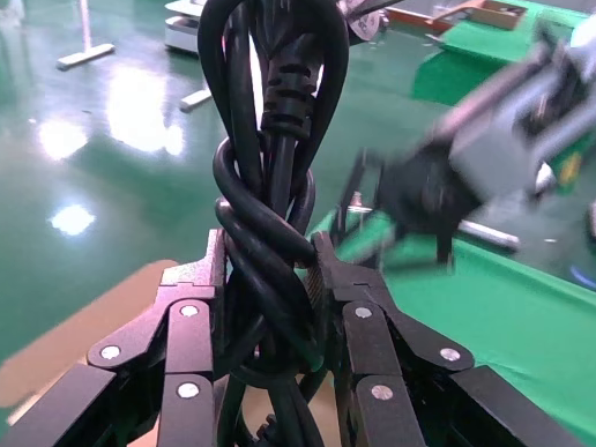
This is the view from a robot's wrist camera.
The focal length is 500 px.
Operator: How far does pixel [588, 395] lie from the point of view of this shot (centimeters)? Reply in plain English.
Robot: From the lens, pixel [588, 395] is about 66.6 centimeters away.
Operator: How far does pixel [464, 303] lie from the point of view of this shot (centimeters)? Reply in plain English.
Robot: From the lens, pixel [464, 303] is about 75.7 centimeters away.
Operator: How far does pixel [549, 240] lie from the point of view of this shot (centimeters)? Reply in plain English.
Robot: From the lens, pixel [549, 240] is about 227.5 centimeters away.
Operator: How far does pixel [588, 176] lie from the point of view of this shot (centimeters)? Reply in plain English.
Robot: From the lens, pixel [588, 176] is about 283.5 centimeters away.
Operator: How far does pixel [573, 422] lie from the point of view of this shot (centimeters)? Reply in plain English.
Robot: From the lens, pixel [573, 422] is about 62.9 centimeters away.
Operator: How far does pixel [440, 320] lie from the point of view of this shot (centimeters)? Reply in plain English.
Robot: From the lens, pixel [440, 320] is about 71.8 centimeters away.
